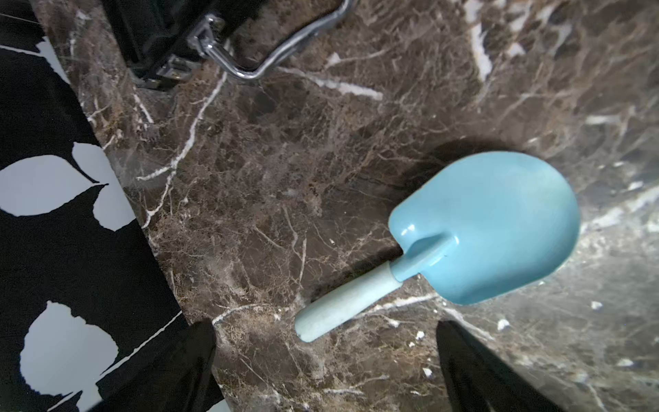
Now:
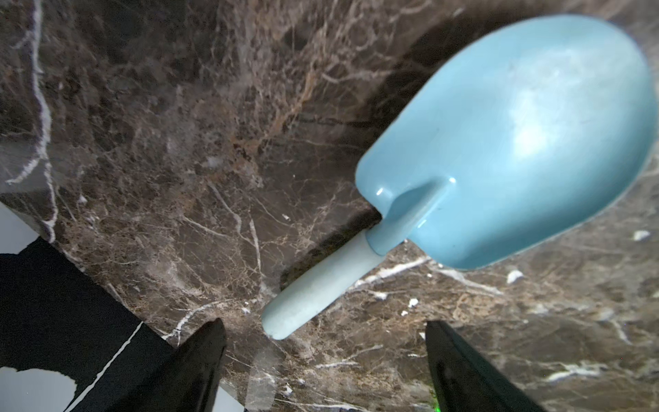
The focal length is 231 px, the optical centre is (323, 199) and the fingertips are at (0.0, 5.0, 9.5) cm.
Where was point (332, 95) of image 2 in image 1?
[381, 166]
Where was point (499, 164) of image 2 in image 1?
[488, 230]
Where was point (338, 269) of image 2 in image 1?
[365, 286]
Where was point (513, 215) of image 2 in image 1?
[497, 268]
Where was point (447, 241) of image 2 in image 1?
[450, 282]
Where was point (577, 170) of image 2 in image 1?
[537, 243]
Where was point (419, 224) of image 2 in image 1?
[430, 263]
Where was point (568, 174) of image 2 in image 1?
[532, 245]
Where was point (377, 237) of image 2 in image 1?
[398, 267]
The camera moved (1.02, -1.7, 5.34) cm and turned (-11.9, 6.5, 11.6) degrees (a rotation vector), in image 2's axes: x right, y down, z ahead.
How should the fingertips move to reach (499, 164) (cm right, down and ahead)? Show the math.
Same point in image 1: (488, 230)
Lens distortion: small
With the camera's turn undone = (488, 230) rotated by (11.9, -6.5, -11.6) degrees = (450, 152)
Shift in x = 450 - 499 = -49 px
Pixels from centre = 450 - 323 = 127 px
Depth = (focal length · move right - pixels from centre · move ahead) / shift = (231 · 1.02 - 127 · 5.34) / (-49) = (235.62 - 678.18) / (-49) = -442.56 / (-49) = 9.0 cm
Right of the camera = (x - centre x) · depth / focal length = (499 - 323) · 9.0 / 231 = 6.9 cm
Down from the camera = (y - centre y) · depth / focal length = (164 - 199) · 9.0 / 231 = -1.4 cm
Offset = (right, down, depth) - fingertips = (6.9, -1.4, 9.0) - (0.0, 5.0, 9.5) = (6.9, -6.4, -0.5) cm
Would the fingertips close on that exact spot? no
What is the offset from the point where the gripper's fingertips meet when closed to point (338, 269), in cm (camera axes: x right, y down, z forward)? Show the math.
Same point in image 1: (365, 286)
Lens distortion: small
With the camera's turn undone = (365, 286) rotated by (11.9, -6.5, -11.6) degrees = (348, 227)
Shift in y = 227 - 269 = -42 px
Pixels from centre = 227 - 199 = 28 px
Depth = (focal length · move down - pixels from centre · move ahead) / shift = (231 · (-1.7) - 28 · 5.34) / (-42) = (-392.7 - 149.52) / (-42) = -542.22 / (-42) = 12.9 cm
Right of the camera ≈ 0.8 cm
Down from the camera ≈ 3.6 cm
Offset = (right, down, depth) - fingertips = (0.8, 3.6, 12.9) - (0.0, 5.0, 9.5) = (0.8, -1.4, 3.4) cm
Would the fingertips close on that exact spot? no
